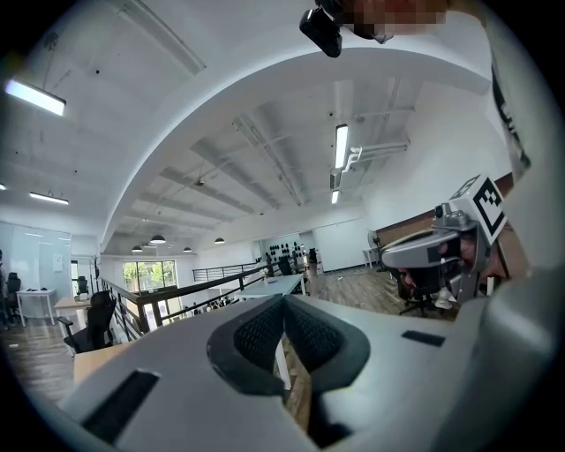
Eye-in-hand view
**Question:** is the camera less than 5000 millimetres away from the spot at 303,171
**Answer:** yes

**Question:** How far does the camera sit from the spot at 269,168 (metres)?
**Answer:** 3.710 metres

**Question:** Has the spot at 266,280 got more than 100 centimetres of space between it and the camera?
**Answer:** yes

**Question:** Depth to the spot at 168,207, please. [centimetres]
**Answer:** 447.4 centimetres

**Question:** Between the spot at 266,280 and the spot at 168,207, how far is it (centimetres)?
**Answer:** 524.1 centimetres

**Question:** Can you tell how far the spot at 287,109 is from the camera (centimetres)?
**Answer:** 186.2 centimetres

